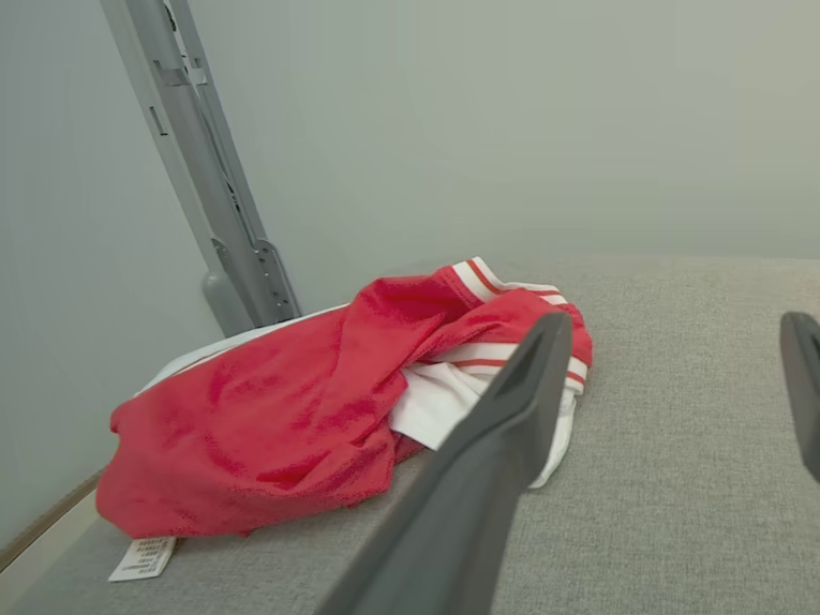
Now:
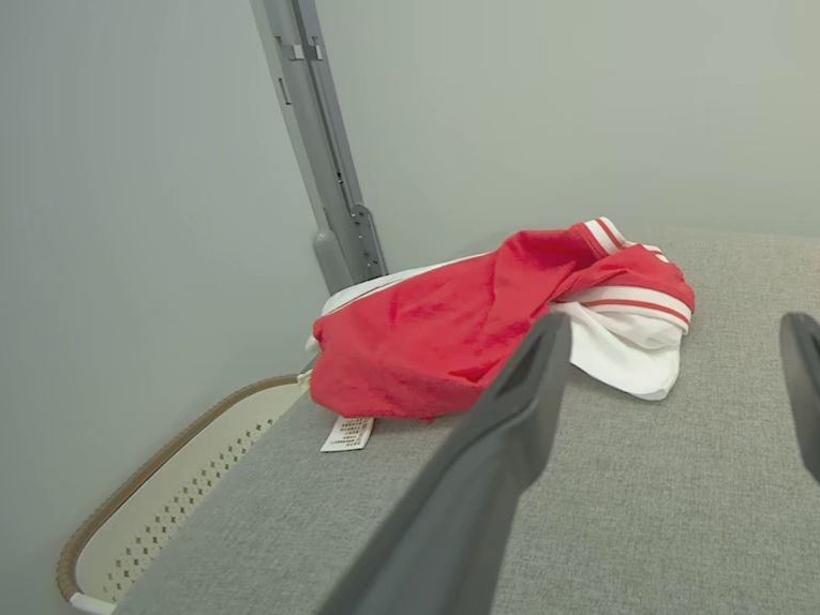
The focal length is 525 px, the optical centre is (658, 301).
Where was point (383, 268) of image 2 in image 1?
[292, 308]
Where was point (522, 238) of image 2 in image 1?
[379, 287]
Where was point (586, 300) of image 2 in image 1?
[458, 359]
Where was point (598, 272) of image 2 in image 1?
[466, 327]
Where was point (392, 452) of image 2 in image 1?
[193, 581]
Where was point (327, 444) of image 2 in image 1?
[118, 570]
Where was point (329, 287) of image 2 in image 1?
[228, 334]
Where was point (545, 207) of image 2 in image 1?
[468, 232]
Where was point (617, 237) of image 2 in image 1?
[493, 281]
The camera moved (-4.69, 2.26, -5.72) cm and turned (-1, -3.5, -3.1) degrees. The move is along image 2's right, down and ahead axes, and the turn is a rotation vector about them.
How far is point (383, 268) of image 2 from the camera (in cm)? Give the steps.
Match in image 1: (292, 308)
Lens distortion: small
Without the rotation = (292, 308) rotated by (1, 3.5, 3.1) degrees = (338, 281)
Disparity in x = 338 - 383 = -45 px
Pixels from centre = 338 - 658 = -320 px
Depth = (focal length × move right - pixels from centre × move ahead) / disparity = (525 × (-4.69) - (-320) × (-5.72)) / (-45) = (-2462.25 - 1830.4) / (-45) = -4292.65 / (-45) = 95.4 cm
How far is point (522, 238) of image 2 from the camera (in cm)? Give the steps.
Match in image 1: (379, 287)
Lens distortion: small
Without the rotation = (379, 287) rotated by (1, 3.5, 3.1) degrees = (420, 265)
Disparity in x = 420 - 522 = -102 px
Pixels from centre = 420 - 658 = -238 px
Depth = (focal length × move right - pixels from centre × move ahead) / disparity = (525 × (-4.69) - (-238) × (-5.72)) / (-102) = (-2462.25 - 1361.36) / (-102) = -3823.61 / (-102) = 37.5 cm
